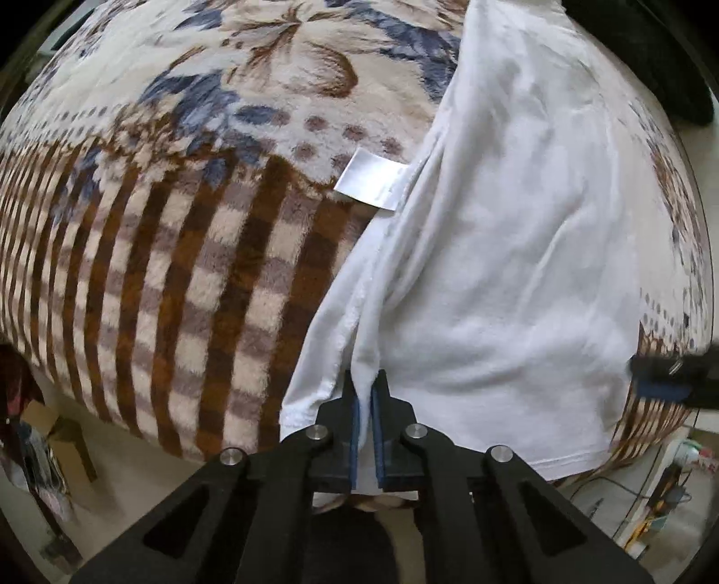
closer to camera (point (x=383, y=404) vs point (x=325, y=316)): point (x=383, y=404)
distance camera to point (x=272, y=255): 0.13 m
3D distance between point (x=325, y=316) and point (x=382, y=163): 0.09 m
depth of point (x=321, y=163): 0.14 m
camera-to-point (x=207, y=377) distance: 0.13 m
point (x=382, y=163) range from camera: 0.14 m
